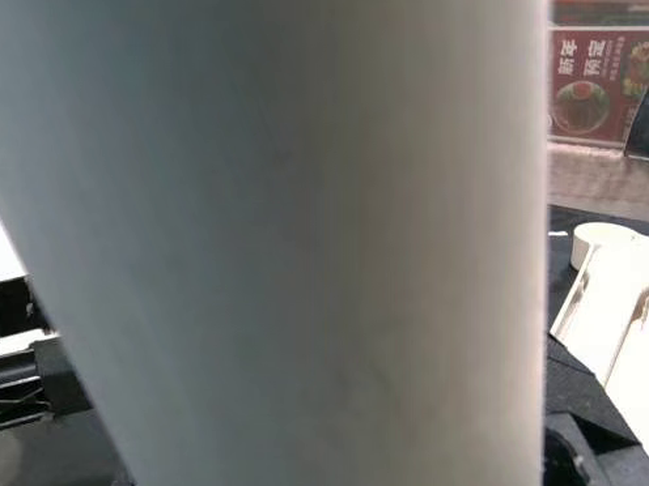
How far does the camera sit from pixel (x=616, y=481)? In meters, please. 0.065 m
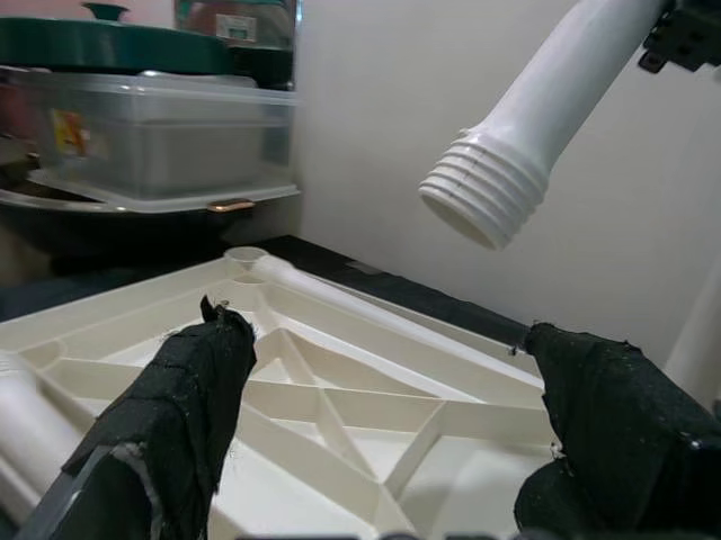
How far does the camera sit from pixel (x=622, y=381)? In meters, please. 0.074 m
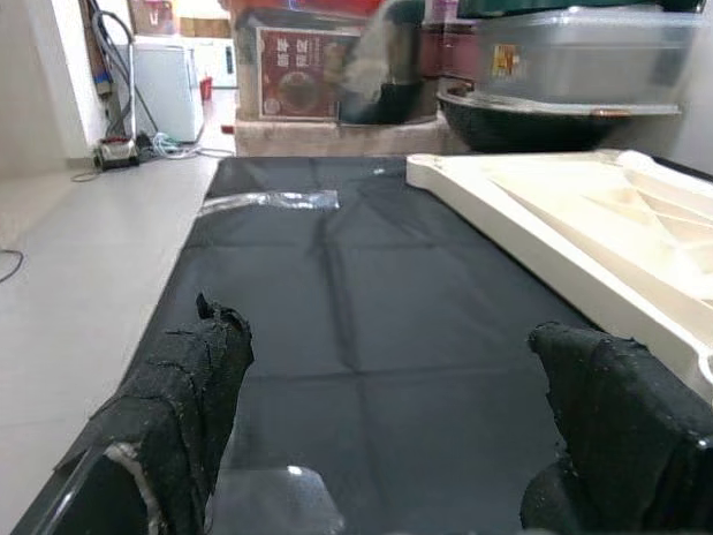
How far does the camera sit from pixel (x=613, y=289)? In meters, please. 0.332 m
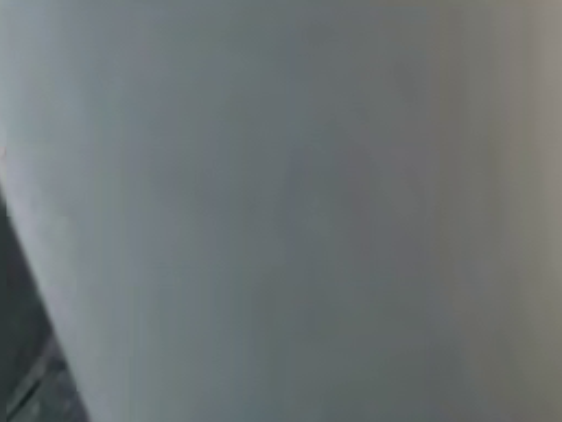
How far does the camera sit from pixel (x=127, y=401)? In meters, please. 0.056 m
